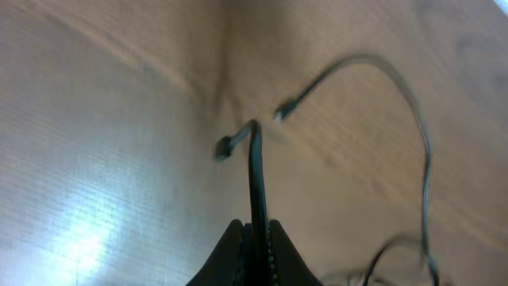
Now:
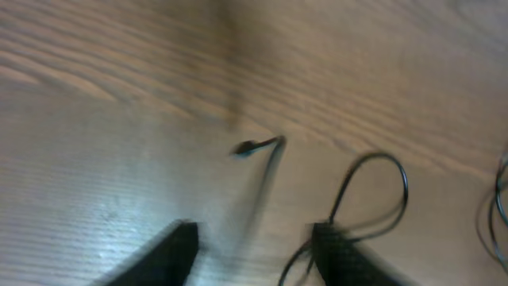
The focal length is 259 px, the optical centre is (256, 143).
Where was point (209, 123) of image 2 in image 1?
[274, 139]
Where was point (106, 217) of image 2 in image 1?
[164, 205]
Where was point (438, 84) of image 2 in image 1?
[468, 149]
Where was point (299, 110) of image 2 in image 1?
[350, 146]
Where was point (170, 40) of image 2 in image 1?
[259, 56]
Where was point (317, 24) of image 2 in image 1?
[383, 72]
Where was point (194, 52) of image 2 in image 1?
[276, 72]
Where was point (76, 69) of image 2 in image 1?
[173, 63]
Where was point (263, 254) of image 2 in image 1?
hidden
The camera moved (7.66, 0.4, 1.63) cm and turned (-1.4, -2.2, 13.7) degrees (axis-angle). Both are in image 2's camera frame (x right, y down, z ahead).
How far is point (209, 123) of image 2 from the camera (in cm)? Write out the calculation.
In image 1: (274, 139)
Lens distortion: small
Without the rotation = (274, 139) rotated by (1.4, 2.2, -13.7) degrees = (282, 127)
Disparity in x = 282 − 209 = 73 px
Pixels from centre = 282 − 256 = 26 px
Depth = (focal length × move right − pixels from centre × move ahead) / disparity = (259 × 7.66 − 26 × 1.63) / 73 = (1983.94 − 42.38) / 73 = 1941.56 / 73 = 26.6 cm
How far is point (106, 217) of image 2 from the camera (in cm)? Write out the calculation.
In image 1: (164, 205)
Lens distortion: small
Without the rotation = (164, 205) rotated by (1.4, 2.2, -13.7) degrees = (192, 216)
Disparity in x = 192 − 106 = 86 px
Pixels from centre = 192 − 256 = -64 px
Depth = (focal length × move right − pixels from centre × move ahead) / disparity = (259 × 7.66 − (-64) × 1.63) / 86 = (1983.94 − (-104.32)) / 86 = 2088.26 / 86 = 24.3 cm
